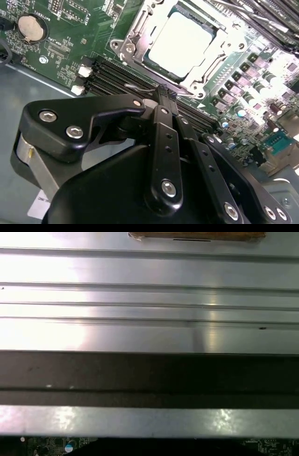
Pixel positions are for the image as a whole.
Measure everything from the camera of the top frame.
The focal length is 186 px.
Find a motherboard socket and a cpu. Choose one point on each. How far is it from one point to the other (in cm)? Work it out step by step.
Motherboard socket: at (140, 35), depth: about 15.1 cm
Cpu: at (182, 44), depth: about 15.2 cm
Gap in the image plane: about 3.5 cm
Depth gap = 15.2 - 15.1 = 0.1 cm
Total distance = sqrt(gap in the image plane^2 + depth gap^2) = sqrt(3.5^2 + 0.1^2) = 3.5 cm
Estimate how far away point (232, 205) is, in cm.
6.8
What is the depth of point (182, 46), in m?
0.153
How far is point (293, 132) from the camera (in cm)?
17.6
